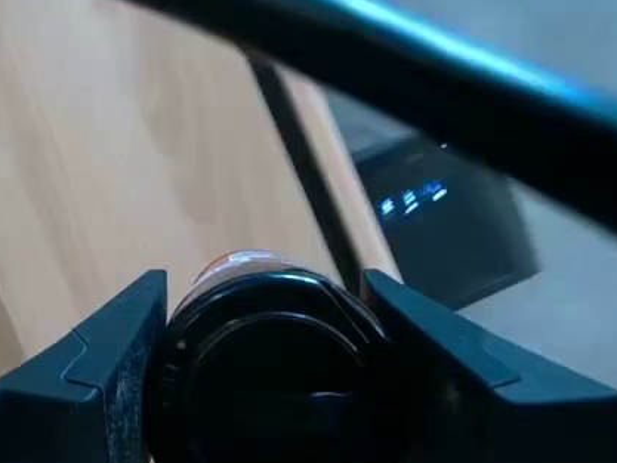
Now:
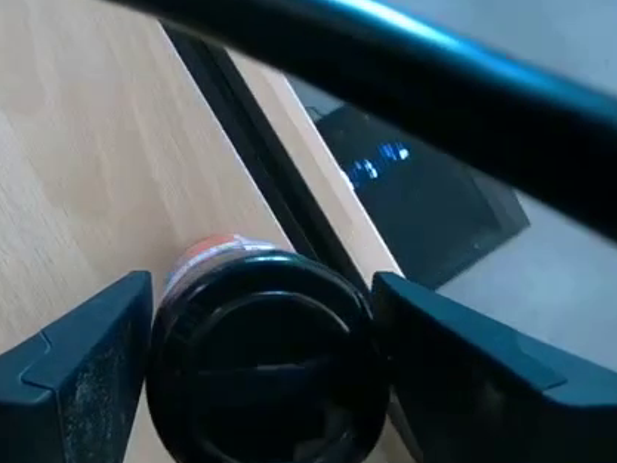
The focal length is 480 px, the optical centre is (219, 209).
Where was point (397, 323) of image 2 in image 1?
on the gripper
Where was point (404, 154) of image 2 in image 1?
[439, 195]
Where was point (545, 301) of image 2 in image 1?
[557, 342]
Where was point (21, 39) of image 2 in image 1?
[181, 111]
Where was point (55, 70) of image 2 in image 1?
[200, 134]
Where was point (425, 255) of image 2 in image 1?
[441, 283]
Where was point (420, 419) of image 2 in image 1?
on the gripper
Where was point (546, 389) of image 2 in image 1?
on the gripper
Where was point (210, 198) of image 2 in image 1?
[285, 233]
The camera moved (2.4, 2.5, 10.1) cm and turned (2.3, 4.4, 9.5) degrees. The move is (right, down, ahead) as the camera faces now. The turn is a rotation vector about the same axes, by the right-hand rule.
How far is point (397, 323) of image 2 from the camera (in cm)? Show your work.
Match in image 1: it moves with the camera, so can't triangulate
Depth ≈ 9.2 cm
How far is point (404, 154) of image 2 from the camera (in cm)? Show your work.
Match in image 1: (439, 195)
Lens distortion: small
Corrected for the turn = (439, 195) rotated by (-2.3, -4.4, -9.5) degrees = (392, 182)
Parallax in y = 182 - 154 = 28 px
Pixels from centre = 182 - 209 = -27 px
Depth = (focal length · move down - pixels from centre · move ahead) / parallax = (480 · 2.5 - (-27) · 10.1) / 28 = (1200 - (-272.7)) / 28 = 1472.7 / 28 = 52.6 cm
